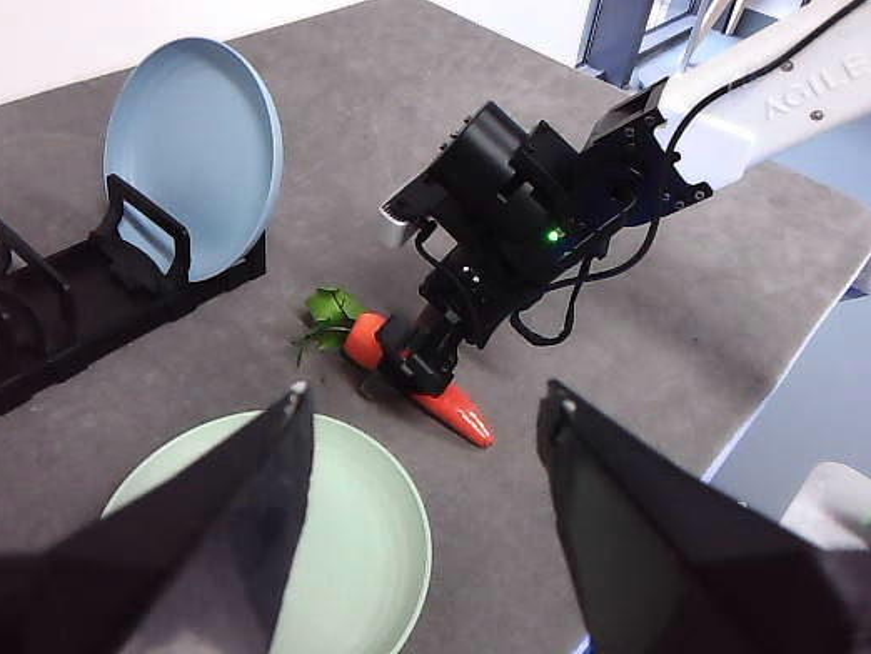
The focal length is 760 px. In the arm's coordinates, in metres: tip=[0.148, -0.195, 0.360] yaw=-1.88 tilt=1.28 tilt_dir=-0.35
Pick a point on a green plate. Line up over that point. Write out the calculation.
Green plate: pixel (356, 591)
Spot straight below the gripper: below the picture
Error right in the picture ≈ -0.005 m
Error up in the picture ≈ 0.163 m
Picture right, in the arm's axes = (cos(yaw), sin(yaw)) = (cos(-1.88), sin(-1.88)) = (-0.304, -0.953)
Picture up, in the arm's axes = (-sin(yaw), cos(yaw)) = (0.953, -0.304)
Move = error right · picture right + error up · picture up = -0.005 · (-0.304, -0.953) + 0.163 · (0.953, -0.304) = (0.157, -0.045) m
Target = tip + move = (0.148, -0.195) + (0.157, -0.045) = (0.305, -0.240) m
Distance to move = √(0.157² + (-0.045)²) = 0.163 m
Lined up before moving (within 0.02 m)? 0.163 ≥ 0.02, so no
